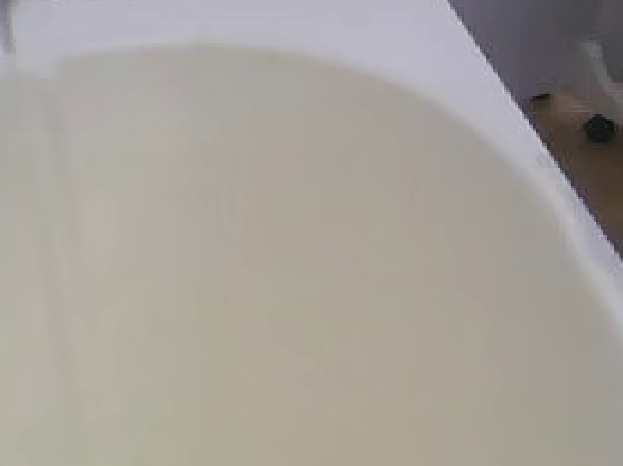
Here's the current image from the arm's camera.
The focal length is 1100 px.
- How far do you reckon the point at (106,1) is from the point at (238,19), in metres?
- 0.074 metres
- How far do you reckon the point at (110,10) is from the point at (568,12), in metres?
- 1.431 metres
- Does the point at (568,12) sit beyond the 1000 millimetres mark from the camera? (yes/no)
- Yes
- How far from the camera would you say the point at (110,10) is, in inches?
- 21.7 inches
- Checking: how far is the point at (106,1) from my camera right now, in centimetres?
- 56.3 centimetres
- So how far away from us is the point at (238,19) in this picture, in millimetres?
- 543 millimetres
